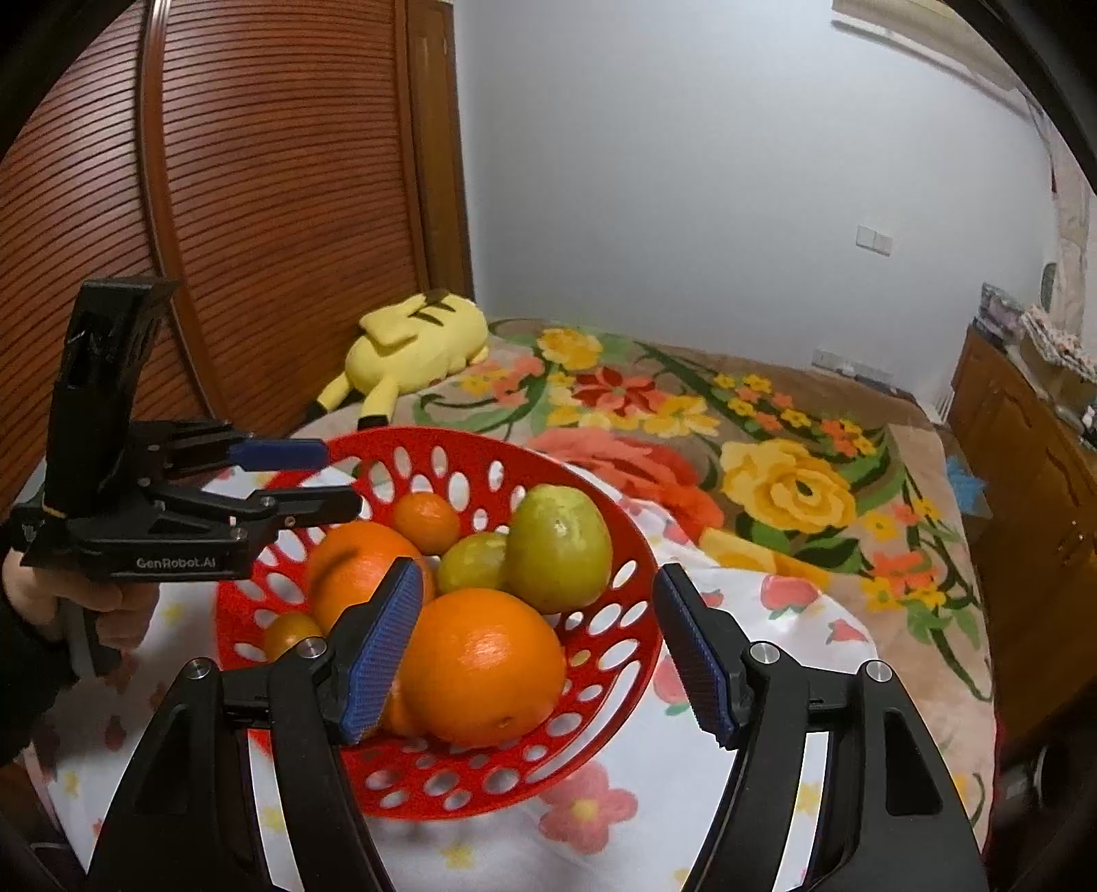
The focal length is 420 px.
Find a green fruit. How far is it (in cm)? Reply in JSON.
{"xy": [474, 562], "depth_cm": 23.8}
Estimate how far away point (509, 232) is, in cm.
194.6
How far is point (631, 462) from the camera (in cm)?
81.5
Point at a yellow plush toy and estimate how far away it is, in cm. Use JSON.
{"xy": [417, 342], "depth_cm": 93.3}
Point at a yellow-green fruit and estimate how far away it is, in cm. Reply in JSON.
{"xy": [557, 543], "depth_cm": 19.9}
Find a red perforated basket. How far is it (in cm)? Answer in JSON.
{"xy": [402, 779], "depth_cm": 14.1}
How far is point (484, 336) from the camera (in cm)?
110.4
